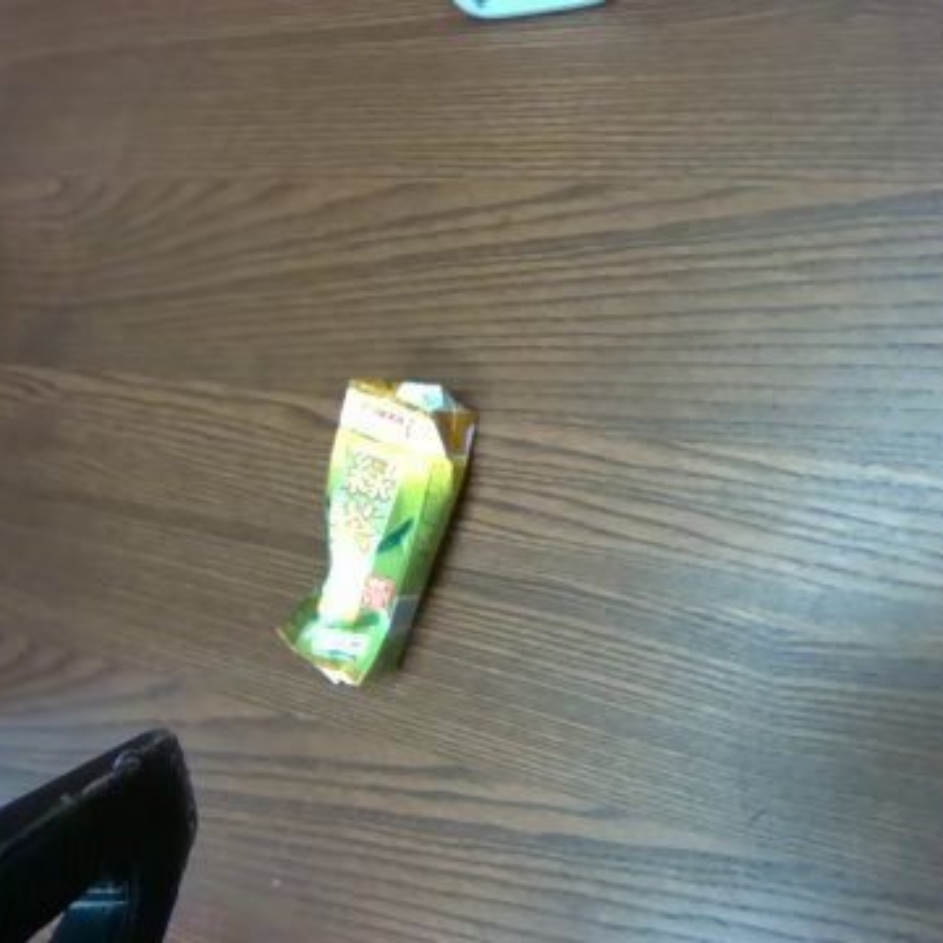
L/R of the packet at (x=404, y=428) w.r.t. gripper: left
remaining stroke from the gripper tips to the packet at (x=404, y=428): 288mm
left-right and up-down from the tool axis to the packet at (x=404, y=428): 90mm left and 74mm down
